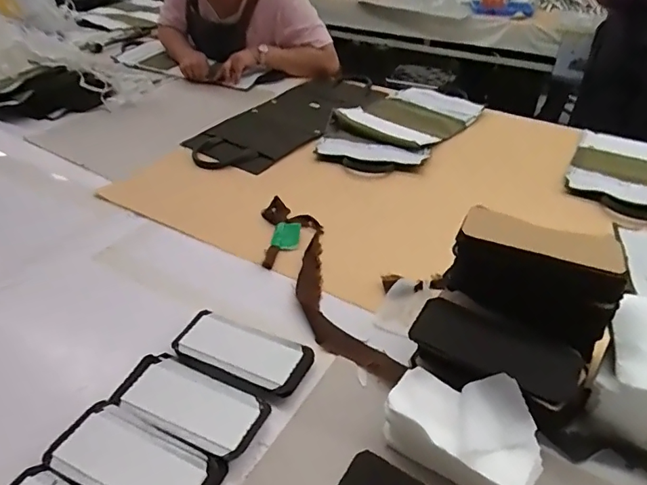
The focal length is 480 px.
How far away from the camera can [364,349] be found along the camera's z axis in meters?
0.61

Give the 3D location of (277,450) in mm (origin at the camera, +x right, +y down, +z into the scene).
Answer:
(-48, 218, 506)

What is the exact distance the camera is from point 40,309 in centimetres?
65.7

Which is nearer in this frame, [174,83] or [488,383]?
[488,383]

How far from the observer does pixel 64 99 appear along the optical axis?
1.06 metres

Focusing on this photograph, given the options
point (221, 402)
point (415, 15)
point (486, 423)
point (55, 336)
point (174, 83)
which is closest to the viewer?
point (486, 423)

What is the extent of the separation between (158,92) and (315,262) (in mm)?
741

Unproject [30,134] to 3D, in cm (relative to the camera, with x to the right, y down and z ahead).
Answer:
(-63.0, -23.3, 105.4)

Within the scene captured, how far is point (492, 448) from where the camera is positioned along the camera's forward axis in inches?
17.99

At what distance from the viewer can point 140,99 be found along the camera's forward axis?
1199mm

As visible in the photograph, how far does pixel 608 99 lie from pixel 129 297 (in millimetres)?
1661

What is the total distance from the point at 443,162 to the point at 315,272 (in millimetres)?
399

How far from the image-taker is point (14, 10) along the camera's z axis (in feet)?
4.15

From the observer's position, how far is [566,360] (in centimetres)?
51.0

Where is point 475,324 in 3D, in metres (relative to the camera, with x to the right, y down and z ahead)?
(0.180, 0.096, 0.562)

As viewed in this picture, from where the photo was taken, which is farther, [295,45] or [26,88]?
[295,45]

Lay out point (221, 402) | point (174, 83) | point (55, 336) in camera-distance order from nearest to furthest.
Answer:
point (221, 402)
point (55, 336)
point (174, 83)

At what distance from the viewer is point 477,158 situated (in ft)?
3.14

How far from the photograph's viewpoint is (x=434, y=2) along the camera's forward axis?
1.88 metres

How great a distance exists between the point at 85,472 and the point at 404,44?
1910mm

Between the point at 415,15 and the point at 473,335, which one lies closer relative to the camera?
the point at 473,335

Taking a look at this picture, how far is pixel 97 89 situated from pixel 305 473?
99.6 centimetres

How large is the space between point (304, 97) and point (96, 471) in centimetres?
93.6
